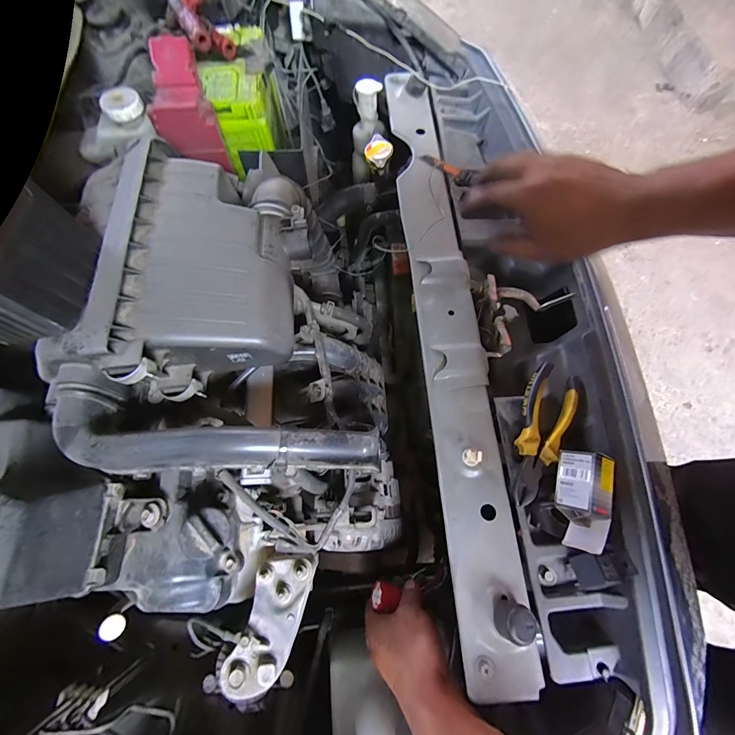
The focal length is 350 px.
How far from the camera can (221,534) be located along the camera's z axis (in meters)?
0.358

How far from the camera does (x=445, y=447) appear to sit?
37.8 centimetres

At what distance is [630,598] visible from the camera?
1.057ft

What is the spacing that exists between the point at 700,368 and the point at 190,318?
160.2 cm

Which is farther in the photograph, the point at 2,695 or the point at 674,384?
the point at 674,384

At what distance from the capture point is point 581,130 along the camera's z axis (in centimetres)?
161.0

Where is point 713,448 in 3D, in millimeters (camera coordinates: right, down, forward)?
(1064, 250, 1078)

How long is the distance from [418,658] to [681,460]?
3.867 feet

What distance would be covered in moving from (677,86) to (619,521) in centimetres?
241.3

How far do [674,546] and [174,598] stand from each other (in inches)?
19.80

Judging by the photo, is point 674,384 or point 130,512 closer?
point 130,512

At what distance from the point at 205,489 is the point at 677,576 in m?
0.491

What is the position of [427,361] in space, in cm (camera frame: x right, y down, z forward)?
(7.1, -0.7, 41.4)

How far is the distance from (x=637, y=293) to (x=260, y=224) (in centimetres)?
148.2

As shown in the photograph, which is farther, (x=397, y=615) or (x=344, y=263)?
(x=344, y=263)

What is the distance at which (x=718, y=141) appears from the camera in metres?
1.555

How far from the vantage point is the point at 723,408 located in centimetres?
116.5

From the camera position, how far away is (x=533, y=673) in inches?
12.26

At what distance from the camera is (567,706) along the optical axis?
0.332 metres

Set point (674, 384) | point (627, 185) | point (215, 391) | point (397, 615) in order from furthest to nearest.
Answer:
point (674, 384), point (215, 391), point (397, 615), point (627, 185)

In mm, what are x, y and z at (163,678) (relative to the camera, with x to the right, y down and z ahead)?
(-277, 421, 475)

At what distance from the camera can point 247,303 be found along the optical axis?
13.83 inches

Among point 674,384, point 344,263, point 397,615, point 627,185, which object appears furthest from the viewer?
point 674,384
